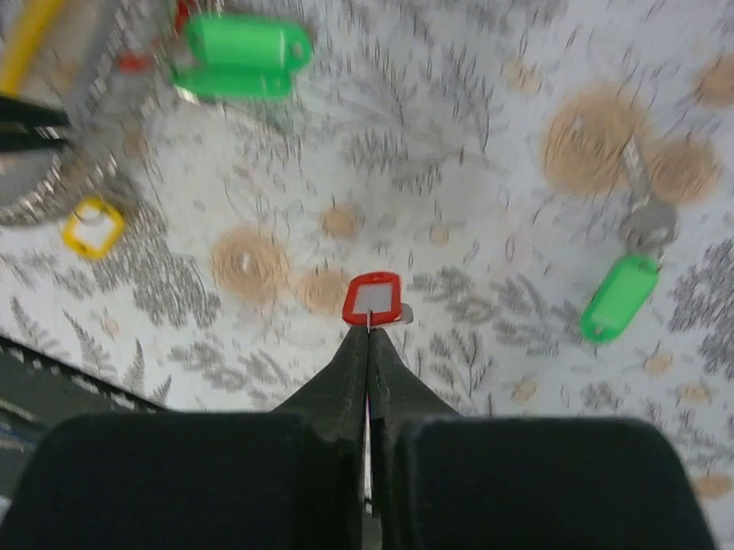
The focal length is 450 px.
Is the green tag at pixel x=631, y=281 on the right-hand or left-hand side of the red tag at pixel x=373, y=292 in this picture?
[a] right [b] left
a
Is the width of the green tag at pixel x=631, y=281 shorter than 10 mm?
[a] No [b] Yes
a
